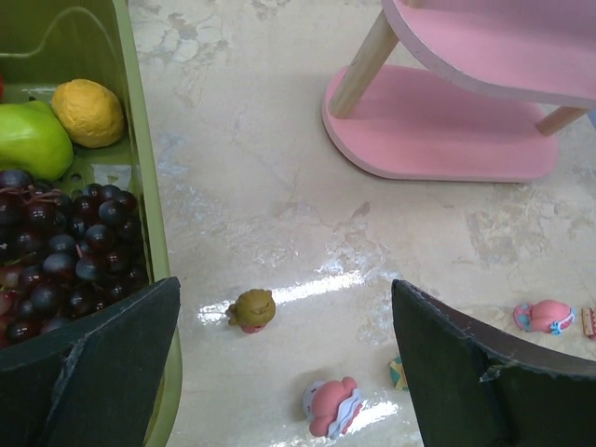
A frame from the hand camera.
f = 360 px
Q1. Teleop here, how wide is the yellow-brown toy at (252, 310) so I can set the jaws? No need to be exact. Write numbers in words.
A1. two inches

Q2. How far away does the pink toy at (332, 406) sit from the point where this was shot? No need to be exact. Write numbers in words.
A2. twelve inches

